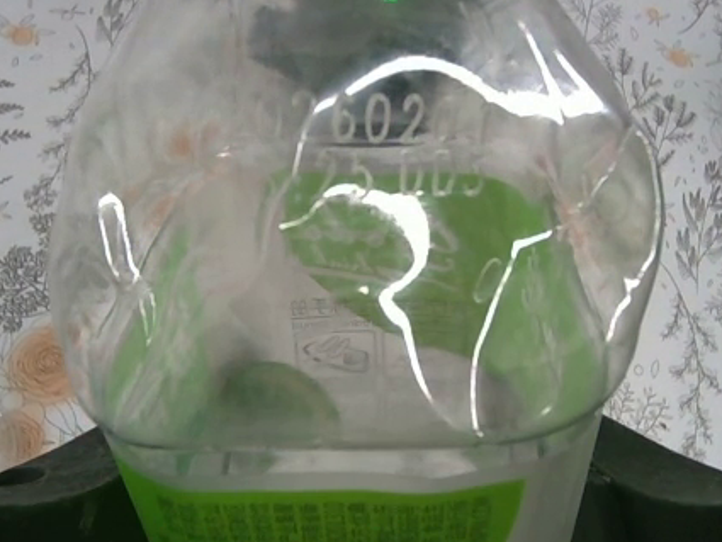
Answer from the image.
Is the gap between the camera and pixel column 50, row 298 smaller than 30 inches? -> yes
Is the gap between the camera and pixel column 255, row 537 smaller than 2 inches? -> no
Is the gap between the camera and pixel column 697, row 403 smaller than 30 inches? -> yes
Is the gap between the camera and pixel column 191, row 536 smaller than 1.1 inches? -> no
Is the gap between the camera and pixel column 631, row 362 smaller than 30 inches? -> yes
